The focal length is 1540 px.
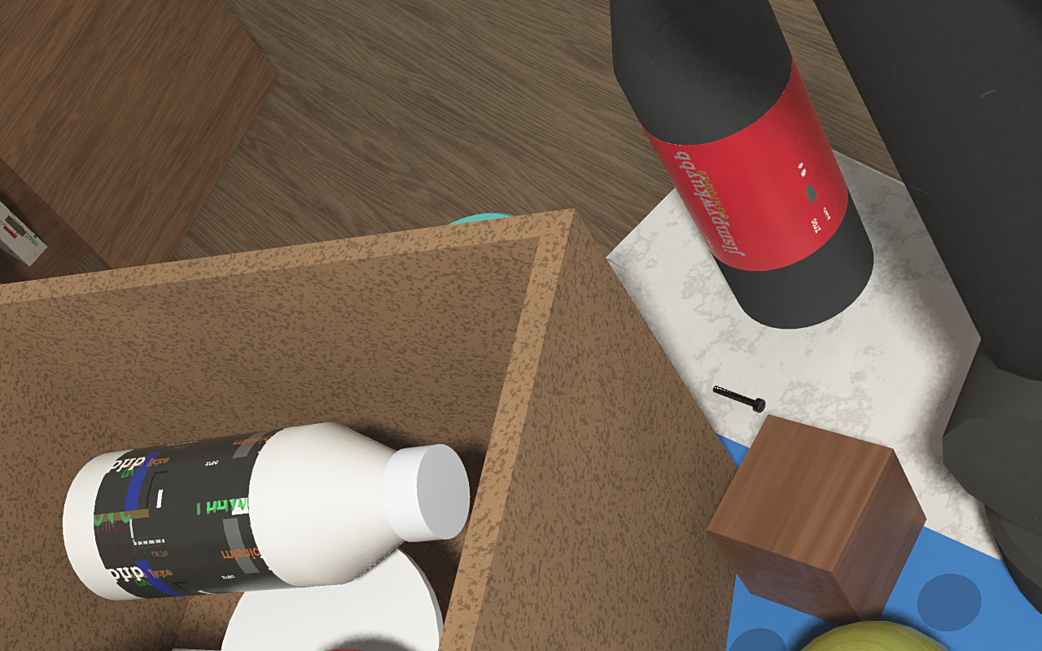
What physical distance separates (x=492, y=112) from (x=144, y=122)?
461 millimetres

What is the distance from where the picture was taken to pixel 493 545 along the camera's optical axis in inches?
16.06

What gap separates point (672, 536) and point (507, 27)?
1622 millimetres

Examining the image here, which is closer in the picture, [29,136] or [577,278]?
[577,278]

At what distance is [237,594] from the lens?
0.666 meters

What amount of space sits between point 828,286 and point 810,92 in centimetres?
118.7

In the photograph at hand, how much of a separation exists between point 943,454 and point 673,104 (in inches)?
6.23

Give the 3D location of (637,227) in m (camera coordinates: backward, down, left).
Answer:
(-0.701, -0.045, -0.053)

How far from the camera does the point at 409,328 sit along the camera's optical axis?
0.528 metres

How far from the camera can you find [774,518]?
1.704 ft

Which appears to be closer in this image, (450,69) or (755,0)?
(755,0)

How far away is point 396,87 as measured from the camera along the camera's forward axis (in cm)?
209.6

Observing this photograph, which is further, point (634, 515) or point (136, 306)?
point (136, 306)

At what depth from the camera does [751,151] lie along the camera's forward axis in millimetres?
551

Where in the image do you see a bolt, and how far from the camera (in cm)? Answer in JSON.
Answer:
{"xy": [754, 404], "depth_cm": 60.9}

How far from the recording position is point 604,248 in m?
1.747

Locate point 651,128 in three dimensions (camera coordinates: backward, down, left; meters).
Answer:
(-0.555, -0.071, -0.047)

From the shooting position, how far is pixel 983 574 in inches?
20.82
